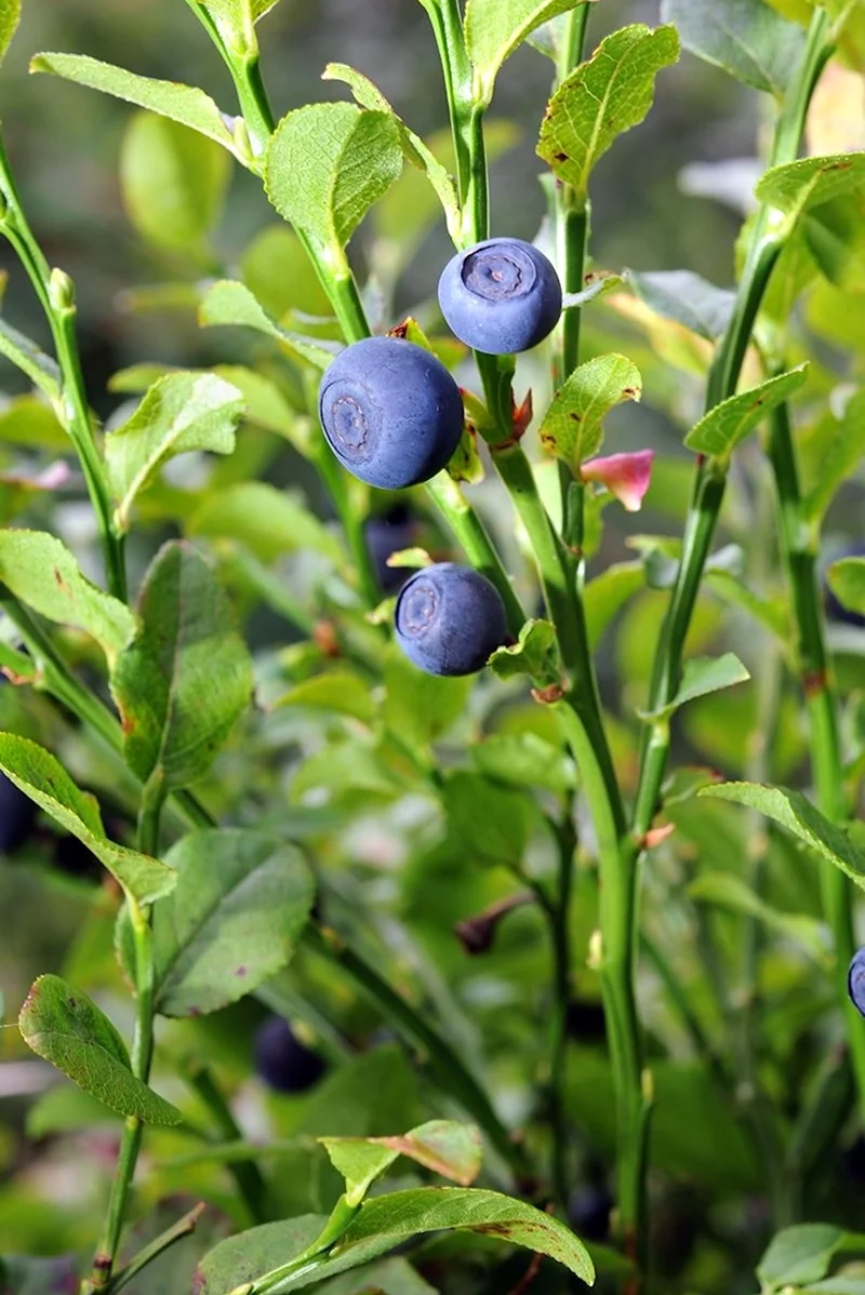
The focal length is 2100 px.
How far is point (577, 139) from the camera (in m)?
0.123
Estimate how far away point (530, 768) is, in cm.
15.1
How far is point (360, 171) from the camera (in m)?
0.120
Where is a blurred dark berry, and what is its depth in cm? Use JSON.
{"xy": [285, 1058], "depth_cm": 18.1}
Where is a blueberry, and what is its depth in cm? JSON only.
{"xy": [390, 412], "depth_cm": 11.5}
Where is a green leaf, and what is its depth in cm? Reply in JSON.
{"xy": [182, 671], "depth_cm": 13.6}
